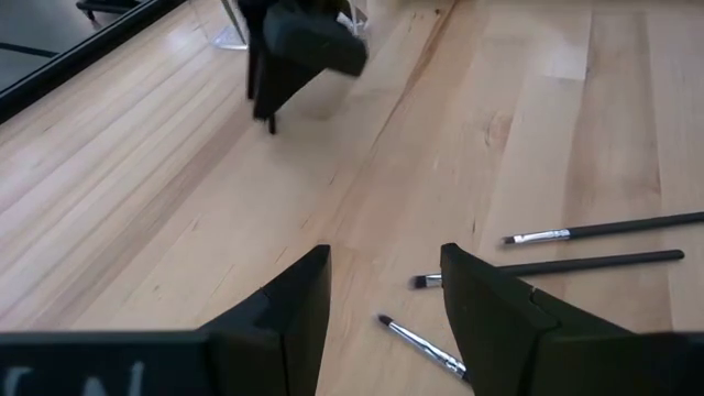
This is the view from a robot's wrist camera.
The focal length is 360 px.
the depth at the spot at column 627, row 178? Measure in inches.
Approximately 8.8 in.
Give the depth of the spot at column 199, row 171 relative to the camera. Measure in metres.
Approximately 0.281 m.
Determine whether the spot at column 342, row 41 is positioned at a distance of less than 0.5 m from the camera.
Yes.
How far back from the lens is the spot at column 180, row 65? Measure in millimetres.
Approximately 399 mm.
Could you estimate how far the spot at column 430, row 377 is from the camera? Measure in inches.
Approximately 6.6 in.
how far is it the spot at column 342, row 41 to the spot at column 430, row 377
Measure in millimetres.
Approximately 175 mm.
